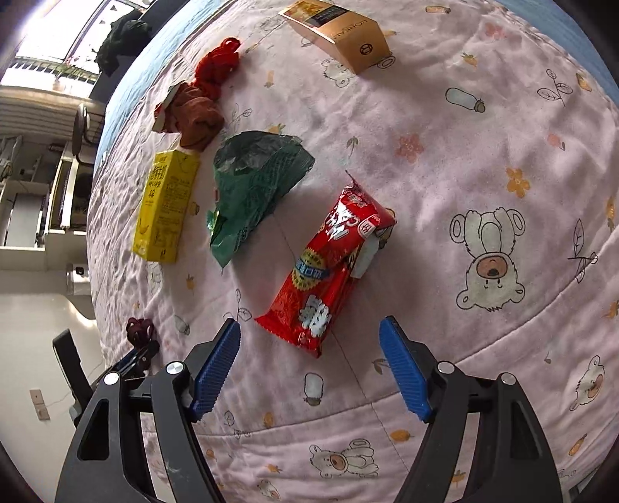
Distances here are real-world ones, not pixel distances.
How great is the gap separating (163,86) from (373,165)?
484 mm

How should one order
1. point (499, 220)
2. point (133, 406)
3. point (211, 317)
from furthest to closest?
1. point (211, 317)
2. point (499, 220)
3. point (133, 406)

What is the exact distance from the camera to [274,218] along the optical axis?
6.62 inches

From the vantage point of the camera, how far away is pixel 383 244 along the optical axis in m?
0.130

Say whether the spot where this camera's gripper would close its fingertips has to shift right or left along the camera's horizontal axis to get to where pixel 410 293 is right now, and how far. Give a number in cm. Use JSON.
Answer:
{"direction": "right", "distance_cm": 5.6}

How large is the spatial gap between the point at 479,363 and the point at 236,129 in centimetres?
26.8

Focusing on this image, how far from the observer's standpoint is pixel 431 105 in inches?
4.41

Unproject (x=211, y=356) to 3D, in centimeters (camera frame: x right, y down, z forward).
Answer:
(-3.9, 3.9, 8.5)

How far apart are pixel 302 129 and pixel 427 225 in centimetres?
11.3

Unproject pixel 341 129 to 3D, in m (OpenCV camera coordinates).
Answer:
(0.023, -0.089, 0.144)

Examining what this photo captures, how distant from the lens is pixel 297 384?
0.516 feet

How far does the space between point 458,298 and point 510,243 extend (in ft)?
0.144

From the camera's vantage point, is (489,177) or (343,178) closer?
(489,177)

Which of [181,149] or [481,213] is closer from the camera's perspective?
[481,213]

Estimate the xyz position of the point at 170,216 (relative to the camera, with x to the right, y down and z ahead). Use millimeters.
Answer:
(-144, -46, 216)

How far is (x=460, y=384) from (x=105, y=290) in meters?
0.601

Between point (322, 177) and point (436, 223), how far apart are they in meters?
0.078

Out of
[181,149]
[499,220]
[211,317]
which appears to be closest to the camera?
[499,220]

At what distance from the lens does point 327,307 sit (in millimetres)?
127

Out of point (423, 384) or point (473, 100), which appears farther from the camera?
point (473, 100)

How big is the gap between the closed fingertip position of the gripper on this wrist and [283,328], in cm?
2.3

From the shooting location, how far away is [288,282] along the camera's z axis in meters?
0.140

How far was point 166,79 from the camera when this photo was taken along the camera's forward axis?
1.035 feet

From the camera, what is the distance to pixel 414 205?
0.400ft

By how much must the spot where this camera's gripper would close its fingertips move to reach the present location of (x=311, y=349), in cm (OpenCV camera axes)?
(0.1, 1.6, 0.4)

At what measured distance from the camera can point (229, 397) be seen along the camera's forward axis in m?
0.189

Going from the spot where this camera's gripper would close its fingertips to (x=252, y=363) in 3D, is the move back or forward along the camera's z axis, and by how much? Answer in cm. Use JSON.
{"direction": "forward", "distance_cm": 4.6}
